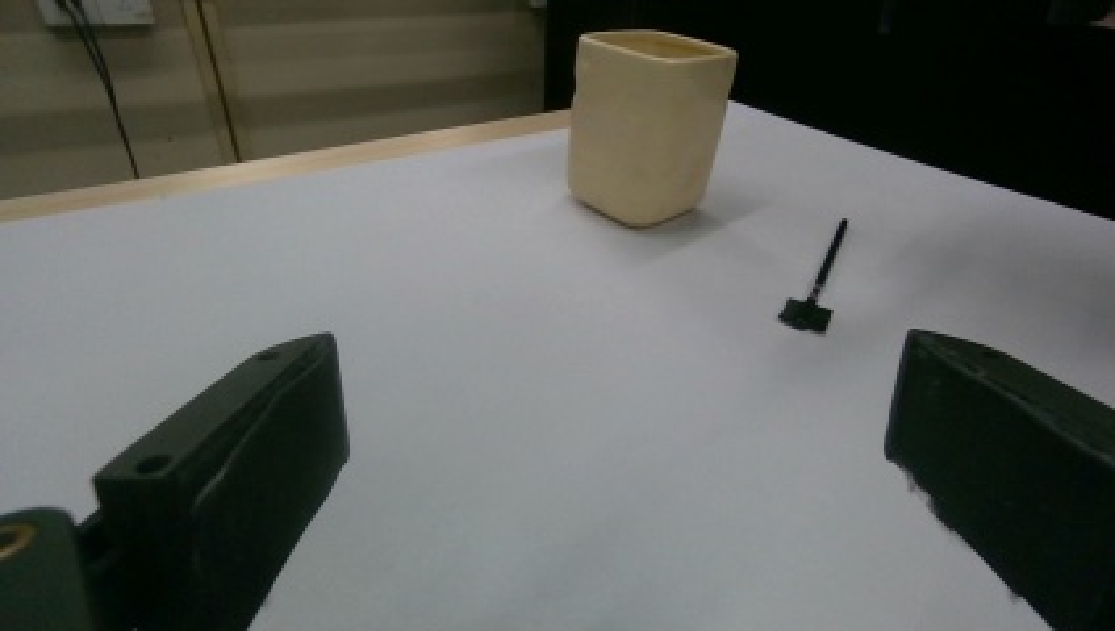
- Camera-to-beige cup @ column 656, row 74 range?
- 32.6 centimetres.
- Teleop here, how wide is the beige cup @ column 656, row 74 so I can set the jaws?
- 9.8 centimetres.
